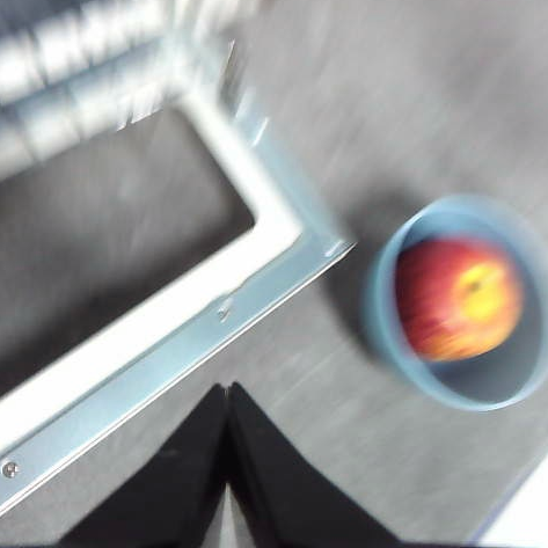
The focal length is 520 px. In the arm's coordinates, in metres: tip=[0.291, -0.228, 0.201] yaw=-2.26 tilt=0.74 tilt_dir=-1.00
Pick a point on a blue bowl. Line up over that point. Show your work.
Blue bowl: at (490, 380)
Spot straight below the gripper: (139, 430)
Offset right in the image ~ 0.206 m
Offset up in the image ~ 0.030 m
Image right, in the arm's axes = (cos(yaw), sin(yaw)) = (cos(-2.26), sin(-2.26)) = (-0.636, -0.772)
Image up, in the arm's axes = (-sin(yaw), cos(yaw)) = (0.772, -0.636)
Move = offset right * image right + offset up * image up = 0.206 * (-0.636, -0.772) + 0.030 * (0.772, -0.636) = (-0.108, -0.178) m
New position = tip + move = (0.291, -0.228) + (-0.108, -0.178) = (0.183, -0.406) m
Length of the move = sqrt((-0.108)**2 + (-0.178)**2) = 0.208 m
Lined up to begin with (within 0.02 m)? 0.208 >= 0.02, so no
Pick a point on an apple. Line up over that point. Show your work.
Apple: at (459, 287)
Spot straight below the gripper: (139, 430)
Offset right in the image ~ 0.169 m
Offset up in the image ~ 0.077 m
Image right, in the arm's axes = (cos(yaw), sin(yaw)) = (cos(-2.26), sin(-2.26)) = (-0.636, -0.772)
Image up, in the arm's axes = (-sin(yaw), cos(yaw)) = (0.772, -0.636)
Move = offset right * image right + offset up * image up = 0.169 * (-0.636, -0.772) + 0.077 * (0.772, -0.636) = (-0.048, -0.179) m
New position = tip + move = (0.291, -0.228) + (-0.048, -0.179) = (0.243, -0.407) m
Length of the move = sqrt((-0.048)**2 + (-0.179)**2) = 0.185 m
Lined up to begin with (within 0.02 m)? 0.185 >= 0.02, so no
